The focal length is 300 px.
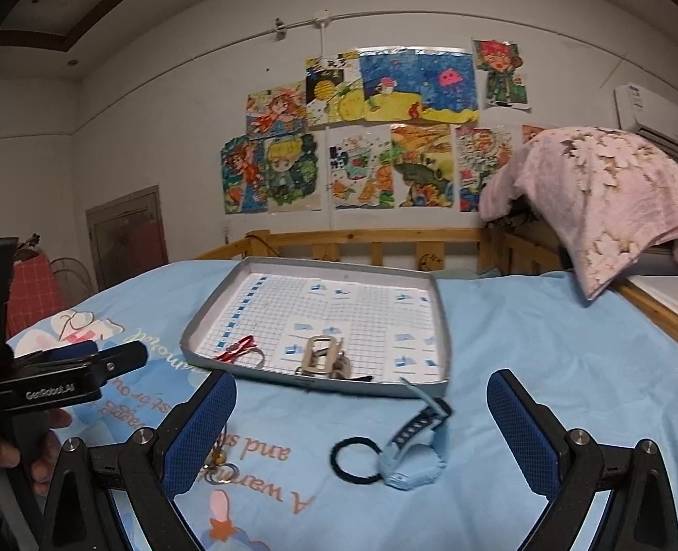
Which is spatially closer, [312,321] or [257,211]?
[312,321]

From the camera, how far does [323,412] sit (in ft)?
0.98

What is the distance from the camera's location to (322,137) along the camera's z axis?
1.23 metres

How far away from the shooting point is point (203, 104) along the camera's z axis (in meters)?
1.28

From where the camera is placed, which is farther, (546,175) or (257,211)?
(257,211)

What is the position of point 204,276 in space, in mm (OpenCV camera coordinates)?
(-271, 0, 557)

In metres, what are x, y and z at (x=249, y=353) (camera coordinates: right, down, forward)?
(-0.124, 0.106, 0.390)

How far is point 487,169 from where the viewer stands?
1.12 metres

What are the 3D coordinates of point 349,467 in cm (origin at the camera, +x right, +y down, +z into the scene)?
(0.7, 17.0, 22.6)

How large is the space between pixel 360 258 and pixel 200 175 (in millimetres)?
949

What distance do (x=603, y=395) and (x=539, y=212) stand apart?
21.50 inches

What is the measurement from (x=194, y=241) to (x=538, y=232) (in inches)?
63.35

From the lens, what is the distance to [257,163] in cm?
131.9

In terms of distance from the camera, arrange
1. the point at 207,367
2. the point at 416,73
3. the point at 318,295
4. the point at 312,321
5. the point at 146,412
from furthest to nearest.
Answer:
the point at 416,73
the point at 318,295
the point at 312,321
the point at 207,367
the point at 146,412

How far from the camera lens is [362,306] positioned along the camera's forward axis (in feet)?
1.57

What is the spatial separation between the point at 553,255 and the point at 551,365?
534 millimetres

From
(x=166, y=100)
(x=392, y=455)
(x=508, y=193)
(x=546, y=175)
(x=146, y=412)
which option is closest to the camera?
(x=392, y=455)

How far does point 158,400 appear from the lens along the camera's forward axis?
277mm

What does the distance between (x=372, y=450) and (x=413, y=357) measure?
16.2 cm

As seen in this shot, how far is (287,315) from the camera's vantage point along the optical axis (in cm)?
45.4

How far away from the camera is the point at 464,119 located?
1.07 metres

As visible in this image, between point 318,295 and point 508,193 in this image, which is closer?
point 318,295

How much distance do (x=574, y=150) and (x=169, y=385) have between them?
0.86 metres
